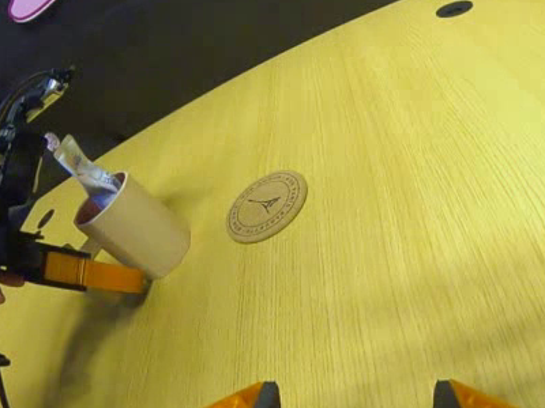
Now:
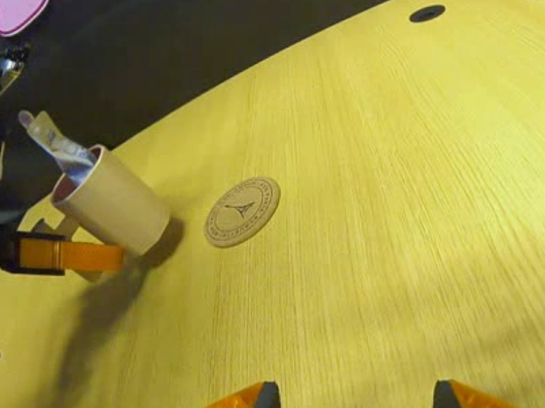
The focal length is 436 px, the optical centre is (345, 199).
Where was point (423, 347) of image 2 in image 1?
[466, 349]
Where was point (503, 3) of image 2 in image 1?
[532, 0]
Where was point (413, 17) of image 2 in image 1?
[440, 11]
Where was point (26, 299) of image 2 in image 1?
[34, 294]
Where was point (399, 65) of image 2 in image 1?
[429, 60]
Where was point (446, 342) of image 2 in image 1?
[490, 344]
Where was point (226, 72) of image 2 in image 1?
[246, 64]
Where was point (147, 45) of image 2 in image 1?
[166, 34]
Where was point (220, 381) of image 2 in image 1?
[243, 384]
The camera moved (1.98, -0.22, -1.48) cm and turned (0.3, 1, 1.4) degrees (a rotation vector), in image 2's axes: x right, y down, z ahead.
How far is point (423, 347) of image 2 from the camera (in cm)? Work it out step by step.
Match in image 1: (466, 349)
Lens distortion: too large to triangulate
Depth ≈ 23.2 cm
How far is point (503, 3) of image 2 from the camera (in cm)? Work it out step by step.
Match in image 1: (532, 0)
Lens distortion: too large to triangulate
Depth ≈ 48.1 cm
